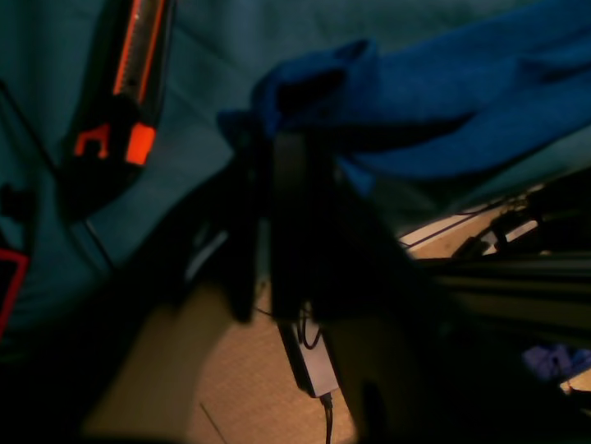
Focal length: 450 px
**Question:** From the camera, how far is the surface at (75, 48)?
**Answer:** Around 25.7 centimeters.

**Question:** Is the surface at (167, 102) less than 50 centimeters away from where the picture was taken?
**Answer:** yes

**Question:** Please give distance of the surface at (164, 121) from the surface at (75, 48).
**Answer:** Close to 6.8 centimeters.

